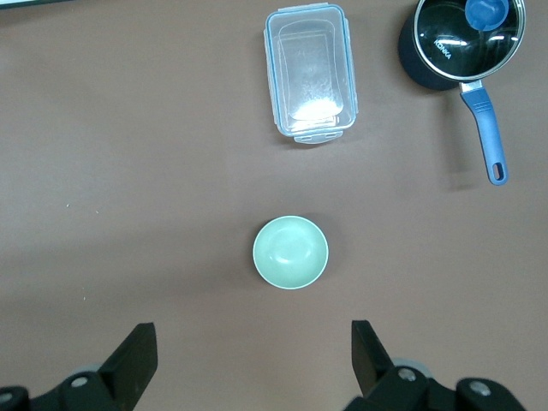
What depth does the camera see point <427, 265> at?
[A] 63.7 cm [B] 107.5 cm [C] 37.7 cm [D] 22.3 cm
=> A
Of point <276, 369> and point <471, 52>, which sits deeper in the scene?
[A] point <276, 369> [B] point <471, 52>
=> A
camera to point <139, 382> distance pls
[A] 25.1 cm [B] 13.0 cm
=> B
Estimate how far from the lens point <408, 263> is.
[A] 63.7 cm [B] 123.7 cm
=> A
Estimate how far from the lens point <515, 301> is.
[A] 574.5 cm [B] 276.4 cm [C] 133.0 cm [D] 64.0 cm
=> D
